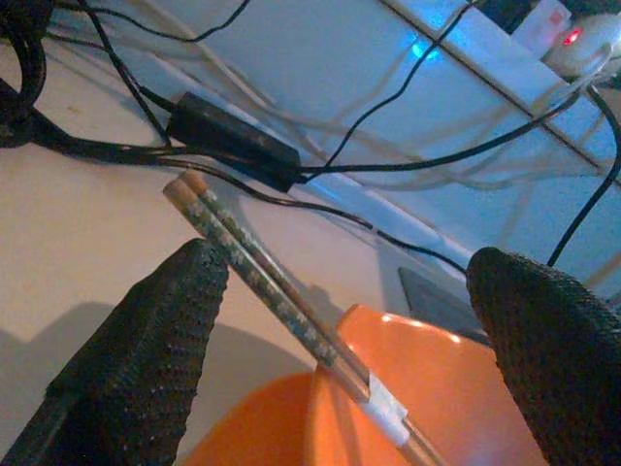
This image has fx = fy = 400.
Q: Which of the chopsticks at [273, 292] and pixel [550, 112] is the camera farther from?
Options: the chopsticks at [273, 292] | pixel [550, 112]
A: pixel [550, 112]
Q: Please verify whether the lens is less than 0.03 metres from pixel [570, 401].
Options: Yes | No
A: No
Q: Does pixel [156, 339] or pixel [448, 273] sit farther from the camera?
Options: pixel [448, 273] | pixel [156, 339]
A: pixel [448, 273]
